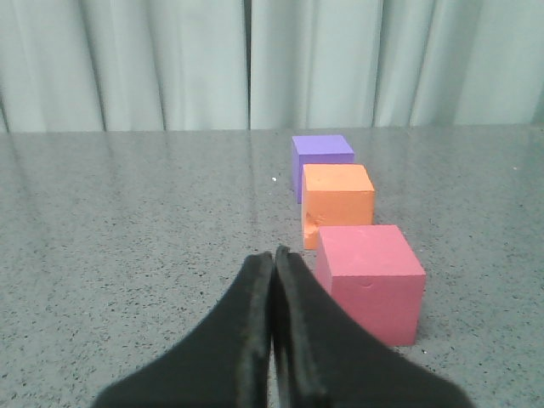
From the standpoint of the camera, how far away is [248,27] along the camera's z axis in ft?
2.17

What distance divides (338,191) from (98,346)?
0.22 m

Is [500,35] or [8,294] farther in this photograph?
[500,35]

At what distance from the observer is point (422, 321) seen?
30.4 centimetres

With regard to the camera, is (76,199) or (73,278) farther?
(76,199)

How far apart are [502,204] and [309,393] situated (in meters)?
0.48

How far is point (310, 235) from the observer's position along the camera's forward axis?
381mm

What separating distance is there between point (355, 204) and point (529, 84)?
53.4 centimetres

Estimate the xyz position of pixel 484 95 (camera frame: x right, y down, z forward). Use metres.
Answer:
(0.362, -0.153, 0.717)

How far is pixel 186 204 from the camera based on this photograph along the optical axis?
46.8 centimetres

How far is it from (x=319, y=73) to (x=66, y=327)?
0.53m

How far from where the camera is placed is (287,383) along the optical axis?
0.08 m

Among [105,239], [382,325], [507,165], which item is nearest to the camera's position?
[382,325]

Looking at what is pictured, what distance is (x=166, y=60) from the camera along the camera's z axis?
26.16 inches

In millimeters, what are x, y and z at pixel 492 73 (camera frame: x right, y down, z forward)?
(366, -186, 701)

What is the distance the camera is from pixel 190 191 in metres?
0.50

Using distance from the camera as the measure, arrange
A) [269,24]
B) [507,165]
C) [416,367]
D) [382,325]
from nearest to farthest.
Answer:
[416,367]
[382,325]
[507,165]
[269,24]

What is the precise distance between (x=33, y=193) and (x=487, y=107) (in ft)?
2.32

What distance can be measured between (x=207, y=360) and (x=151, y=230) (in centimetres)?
36.8

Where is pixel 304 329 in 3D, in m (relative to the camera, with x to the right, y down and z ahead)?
(0.006, 0.027, 0.077)

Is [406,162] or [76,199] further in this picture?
[406,162]

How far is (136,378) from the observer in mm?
61

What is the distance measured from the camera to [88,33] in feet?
2.11
